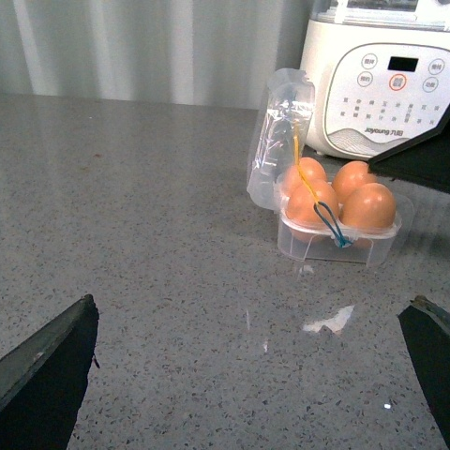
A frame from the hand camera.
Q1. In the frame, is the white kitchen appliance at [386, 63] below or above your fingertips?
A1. above

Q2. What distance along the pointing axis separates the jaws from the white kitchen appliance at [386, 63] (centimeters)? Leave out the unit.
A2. 39.6

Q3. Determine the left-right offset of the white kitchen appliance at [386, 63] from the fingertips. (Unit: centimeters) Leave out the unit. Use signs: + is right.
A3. 19.1

